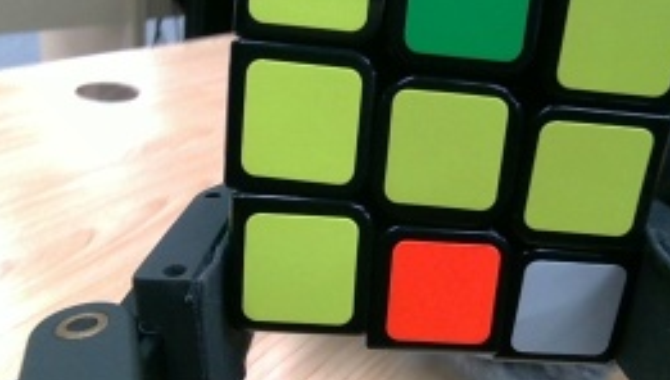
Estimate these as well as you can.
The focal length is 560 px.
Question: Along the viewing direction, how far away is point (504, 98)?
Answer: I'd estimate 3.0 inches.

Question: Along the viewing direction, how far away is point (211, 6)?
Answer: I'd estimate 58.0 inches.

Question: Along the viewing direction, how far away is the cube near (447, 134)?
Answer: I'd estimate 3.0 inches.

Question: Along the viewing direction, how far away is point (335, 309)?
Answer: I'd estimate 3.3 inches.

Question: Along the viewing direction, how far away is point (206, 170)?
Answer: I'd estimate 14.9 inches.

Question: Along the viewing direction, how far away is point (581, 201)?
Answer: I'd estimate 3.1 inches.

